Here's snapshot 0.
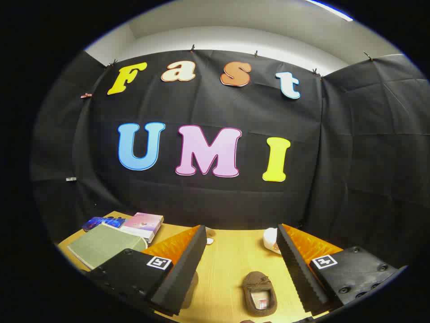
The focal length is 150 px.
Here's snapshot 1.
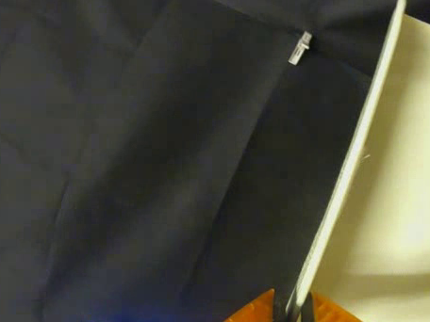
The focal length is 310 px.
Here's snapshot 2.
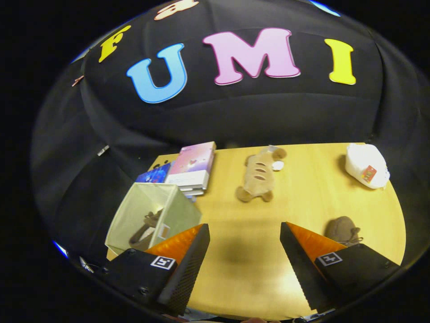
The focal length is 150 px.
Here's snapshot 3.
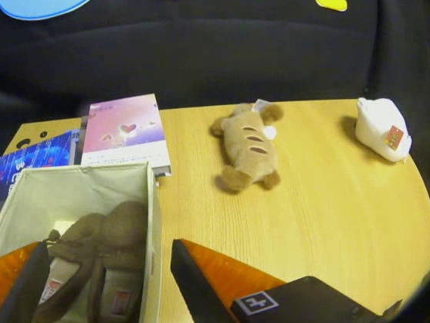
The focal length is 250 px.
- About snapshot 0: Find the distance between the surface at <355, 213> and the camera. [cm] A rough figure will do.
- 49 cm
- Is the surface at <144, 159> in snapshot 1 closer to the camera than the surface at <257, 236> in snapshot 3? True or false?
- false
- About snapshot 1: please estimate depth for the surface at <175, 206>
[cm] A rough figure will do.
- 71 cm
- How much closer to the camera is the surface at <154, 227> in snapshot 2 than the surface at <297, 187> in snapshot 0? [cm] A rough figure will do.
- 44 cm
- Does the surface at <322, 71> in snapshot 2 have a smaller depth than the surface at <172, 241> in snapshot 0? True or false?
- false
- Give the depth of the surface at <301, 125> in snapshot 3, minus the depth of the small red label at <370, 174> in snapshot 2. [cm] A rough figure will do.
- 44 cm
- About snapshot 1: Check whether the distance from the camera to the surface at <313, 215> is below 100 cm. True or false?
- true
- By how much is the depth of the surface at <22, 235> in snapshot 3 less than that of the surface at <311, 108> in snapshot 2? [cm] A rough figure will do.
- 25 cm
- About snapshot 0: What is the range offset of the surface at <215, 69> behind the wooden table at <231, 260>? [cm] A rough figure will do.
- 38 cm
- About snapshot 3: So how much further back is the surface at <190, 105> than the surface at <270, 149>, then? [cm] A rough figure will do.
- 26 cm
